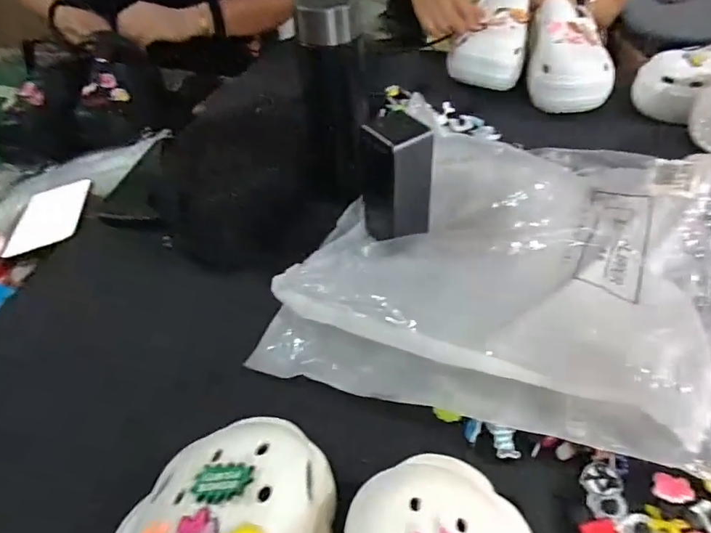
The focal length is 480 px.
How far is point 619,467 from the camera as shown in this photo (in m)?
0.325

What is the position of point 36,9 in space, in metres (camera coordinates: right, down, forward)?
(-0.642, -0.521, 1.046)

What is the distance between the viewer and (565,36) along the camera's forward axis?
631 millimetres

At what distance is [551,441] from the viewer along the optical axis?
0.342m

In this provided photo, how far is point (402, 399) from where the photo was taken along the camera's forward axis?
0.376 metres

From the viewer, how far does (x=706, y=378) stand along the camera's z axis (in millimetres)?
317

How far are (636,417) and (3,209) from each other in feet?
2.376

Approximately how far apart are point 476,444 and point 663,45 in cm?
200.2

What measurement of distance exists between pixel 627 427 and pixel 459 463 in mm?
130

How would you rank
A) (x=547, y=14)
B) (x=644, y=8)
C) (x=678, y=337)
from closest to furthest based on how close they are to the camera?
(x=678, y=337), (x=547, y=14), (x=644, y=8)

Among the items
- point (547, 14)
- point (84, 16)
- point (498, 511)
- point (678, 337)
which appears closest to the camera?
point (498, 511)

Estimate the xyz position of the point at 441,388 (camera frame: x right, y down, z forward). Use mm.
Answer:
(69, 96, 376)

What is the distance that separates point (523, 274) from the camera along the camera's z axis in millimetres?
398

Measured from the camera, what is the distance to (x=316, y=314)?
418 mm

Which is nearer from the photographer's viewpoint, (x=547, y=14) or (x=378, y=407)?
(x=378, y=407)

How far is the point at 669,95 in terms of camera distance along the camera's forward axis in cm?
59.2

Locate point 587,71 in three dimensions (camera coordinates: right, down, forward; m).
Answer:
(0.305, -0.256, 0.612)

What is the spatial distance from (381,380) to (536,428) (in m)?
0.121

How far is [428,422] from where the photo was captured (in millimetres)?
366

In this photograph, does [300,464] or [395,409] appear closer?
[300,464]

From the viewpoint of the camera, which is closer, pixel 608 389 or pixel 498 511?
pixel 498 511

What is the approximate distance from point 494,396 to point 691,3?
1.991 meters

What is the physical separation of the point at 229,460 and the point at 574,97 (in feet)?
1.998
